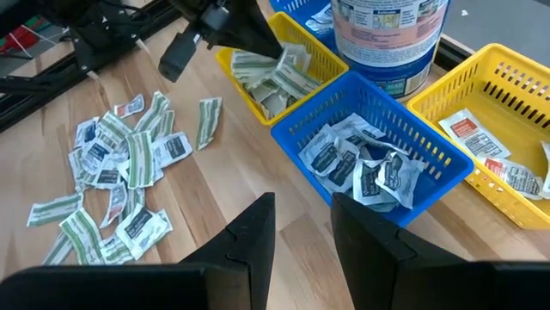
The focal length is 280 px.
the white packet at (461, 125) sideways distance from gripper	right: 18.0 centimeters
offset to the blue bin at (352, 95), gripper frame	right: 7.1 centimeters, up: 0.9 centimeters, forward: 22.0 centimeters
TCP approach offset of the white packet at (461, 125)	18.7 centimeters
